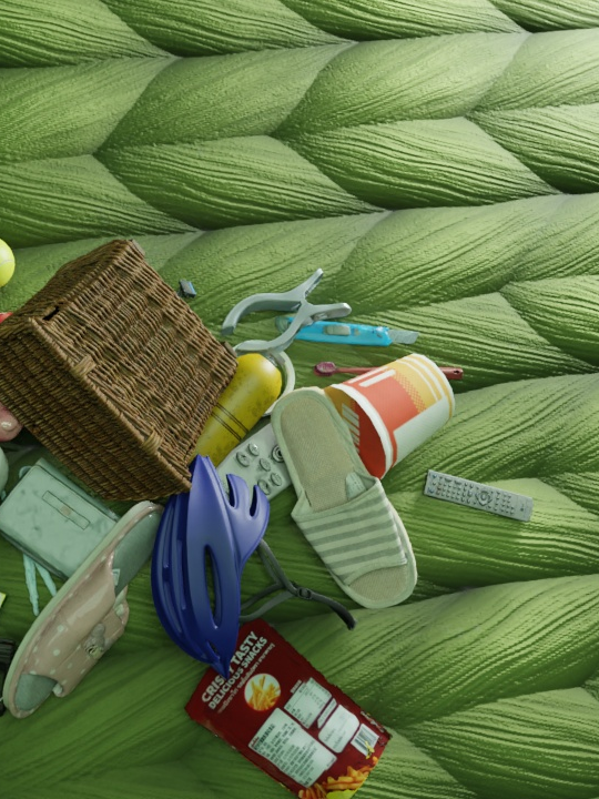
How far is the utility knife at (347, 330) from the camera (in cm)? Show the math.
Edges: (275, 326), (415, 341)
Physical size across the view ≈ 17.6 cm
Size in pixels = √((415 - 275)² + (341 - 326)²) = 141 px
Focal length ≈ 1020 px
Depth = focal length × physical size / size in pixels = 1020 × 17.6 / 141 = 127.3 cm
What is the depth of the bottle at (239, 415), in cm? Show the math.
Edges: (268, 356), (216, 465)
Physical size across the view ≈ 14.0 cm
Size in pixels = √((268 - 216)² + (465 - 356)²) = 121 px
Depth = focal length × physical size / size in pixels = 1020 × 14.0 / 121 = 118.0 cm
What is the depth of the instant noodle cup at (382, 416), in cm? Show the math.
Edges: (350, 434), (449, 382)
Physical size across the view ≈ 13.3 cm
Size in pixels = √((449 - 350)² + (434 - 382)²) = 112 px
Depth = focal length × physical size / size in pixels = 1020 × 13.3 / 112 = 121.1 cm
